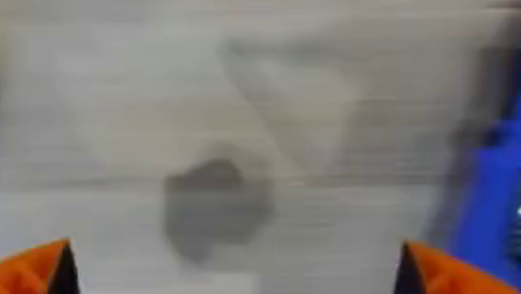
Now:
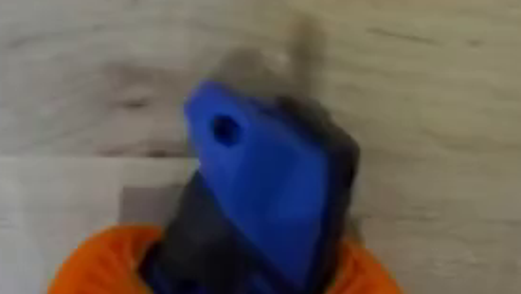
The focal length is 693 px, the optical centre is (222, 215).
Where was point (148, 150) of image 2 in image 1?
[495, 2]
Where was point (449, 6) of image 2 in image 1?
out of view
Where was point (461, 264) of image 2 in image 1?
out of view
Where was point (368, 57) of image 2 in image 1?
out of view
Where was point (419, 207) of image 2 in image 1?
out of view
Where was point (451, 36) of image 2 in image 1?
out of view
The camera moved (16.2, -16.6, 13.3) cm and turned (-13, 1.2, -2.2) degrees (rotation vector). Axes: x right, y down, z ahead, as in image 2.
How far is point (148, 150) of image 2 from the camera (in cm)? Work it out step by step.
Match in image 1: (495, 2)
Lens distortion: small
Without the rotation = (495, 2) rotated by (13, -1.2, 2.2) degrees = (517, -172)
Disparity in x = 517 - 148 = 369 px
Pixels from centre = 517 - 222 = 295 px
Depth = (focal length × move right - pixels from centre × move ahead) / disparity = (693 × 16.2 - 295 × 13.3) / 369 = (11226.6 - 3923.5) / 369 = 7303.1 / 369 = 19.8 cm
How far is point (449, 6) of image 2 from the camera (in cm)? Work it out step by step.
Match in image 1: out of view, so can't triangulate
Depth ≈ 18.0 cm
